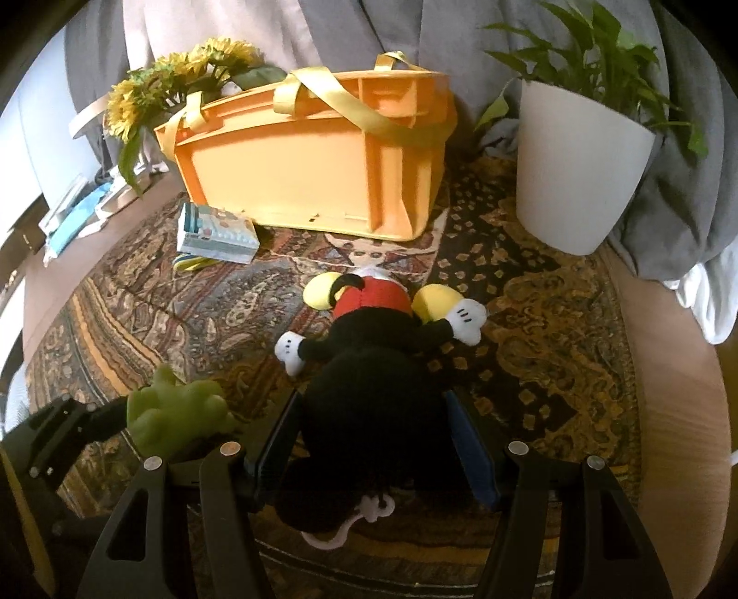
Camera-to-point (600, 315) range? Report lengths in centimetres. About 18 cm.
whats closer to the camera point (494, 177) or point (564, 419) Point (564, 419).
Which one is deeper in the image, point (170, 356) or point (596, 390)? Point (170, 356).
